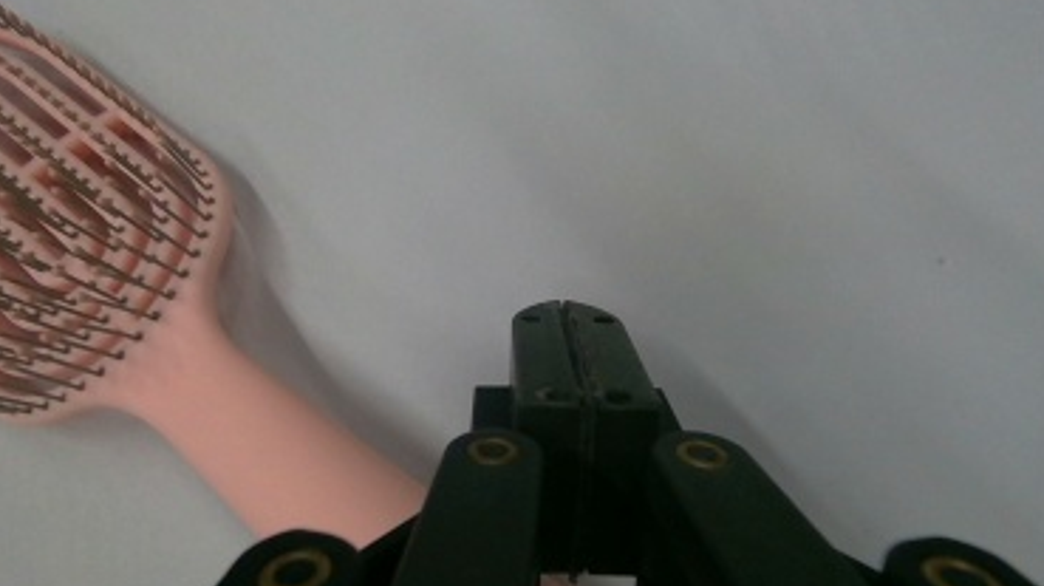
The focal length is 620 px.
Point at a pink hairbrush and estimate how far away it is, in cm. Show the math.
Position in the image: (69, 205)
Opposite edges: (34, 421), (212, 165)
Span in pixels = sqrt((212 - 34)**2 + (421 - 165)**2) = 312 px
Physical span ~ 6.6 cm
Distance from the camera = focal length * physical span / span in pixels = 620 * 6.6 / 312 = 13.1 cm
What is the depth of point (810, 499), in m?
0.117
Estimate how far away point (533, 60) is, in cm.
15.1
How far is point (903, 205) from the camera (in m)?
0.132
